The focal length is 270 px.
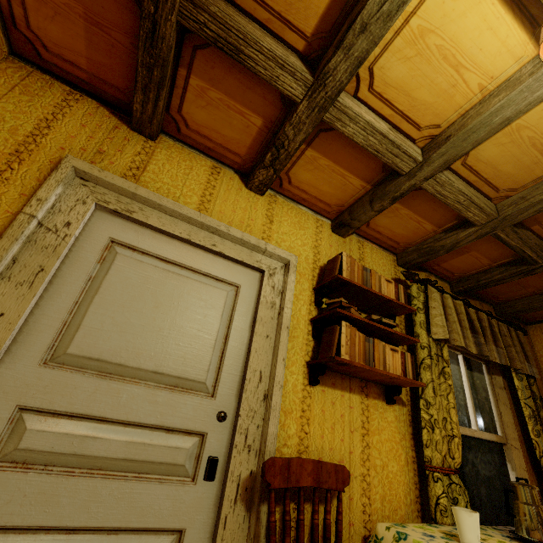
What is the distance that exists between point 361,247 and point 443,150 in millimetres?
1056

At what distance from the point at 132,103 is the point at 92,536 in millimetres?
2286

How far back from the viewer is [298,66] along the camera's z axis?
1384 millimetres

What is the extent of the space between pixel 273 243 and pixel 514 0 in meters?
1.64

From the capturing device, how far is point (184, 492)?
1.26m

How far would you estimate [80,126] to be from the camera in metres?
1.65

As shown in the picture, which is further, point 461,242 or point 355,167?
point 461,242

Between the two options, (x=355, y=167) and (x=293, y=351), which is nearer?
(x=293, y=351)

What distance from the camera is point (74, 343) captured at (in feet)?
4.19

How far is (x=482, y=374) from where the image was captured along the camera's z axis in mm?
2809

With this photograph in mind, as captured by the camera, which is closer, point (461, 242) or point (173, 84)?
point (173, 84)

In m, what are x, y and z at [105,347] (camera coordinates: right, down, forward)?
(-0.81, 0.37, 1.33)

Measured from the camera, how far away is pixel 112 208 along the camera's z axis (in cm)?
155

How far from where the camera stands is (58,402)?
1173 mm

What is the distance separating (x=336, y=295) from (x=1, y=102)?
2339 mm

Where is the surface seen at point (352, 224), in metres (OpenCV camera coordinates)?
(0.69, -0.40, 2.30)

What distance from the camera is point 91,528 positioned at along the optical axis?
108 cm

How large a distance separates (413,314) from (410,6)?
1988 mm

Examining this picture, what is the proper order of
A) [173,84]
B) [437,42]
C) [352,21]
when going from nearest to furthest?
[352,21], [437,42], [173,84]

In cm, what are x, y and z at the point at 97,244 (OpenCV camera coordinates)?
(-95, -15, 149)

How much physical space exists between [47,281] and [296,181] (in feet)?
5.60

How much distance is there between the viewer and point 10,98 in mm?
1515

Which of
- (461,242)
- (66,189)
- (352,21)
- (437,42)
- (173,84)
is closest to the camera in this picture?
(352,21)
